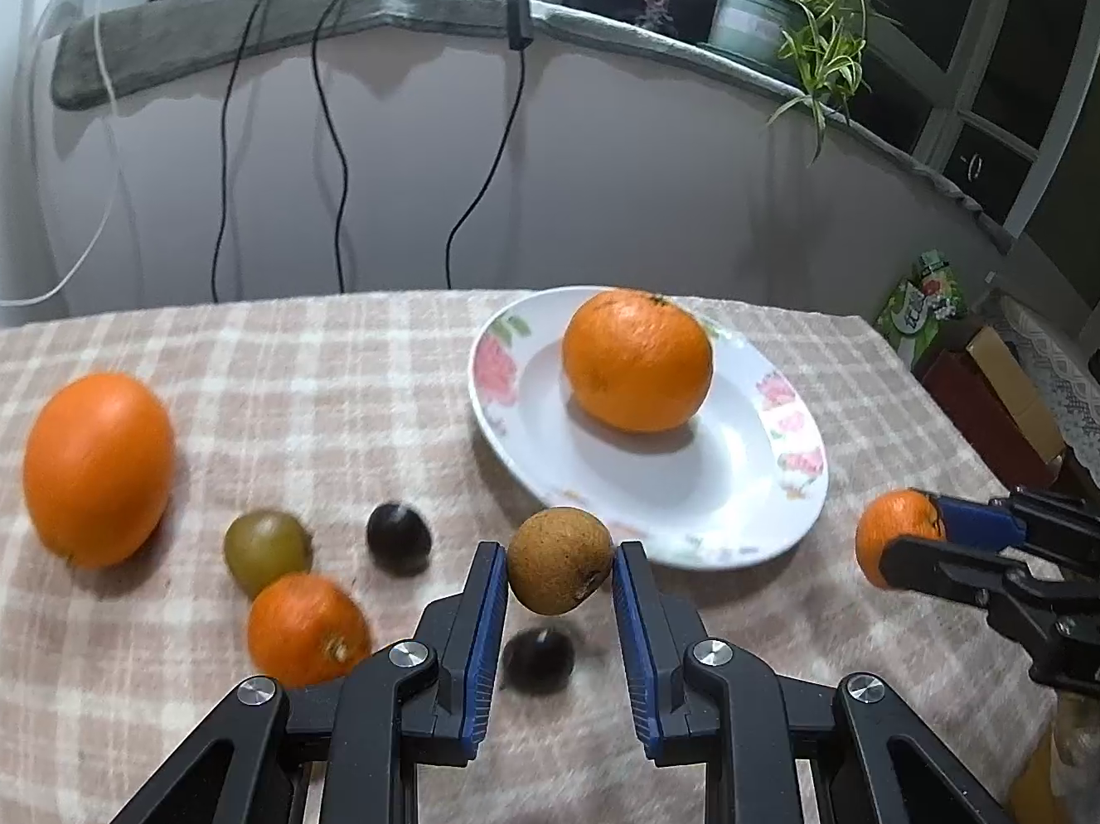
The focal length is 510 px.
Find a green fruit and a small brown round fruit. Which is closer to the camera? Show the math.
Green fruit: at (268, 546), depth ~ 14.3 cm
Small brown round fruit: at (559, 557), depth ~ 11.6 cm
Compare the depths: 11.6 < 14.3
Closer: small brown round fruit
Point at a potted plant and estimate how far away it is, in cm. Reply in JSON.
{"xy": [811, 41], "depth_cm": 34.1}
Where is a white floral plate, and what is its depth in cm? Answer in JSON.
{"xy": [729, 490], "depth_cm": 23.7}
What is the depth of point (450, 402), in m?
0.246
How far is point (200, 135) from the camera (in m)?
0.301
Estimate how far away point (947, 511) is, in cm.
15.6
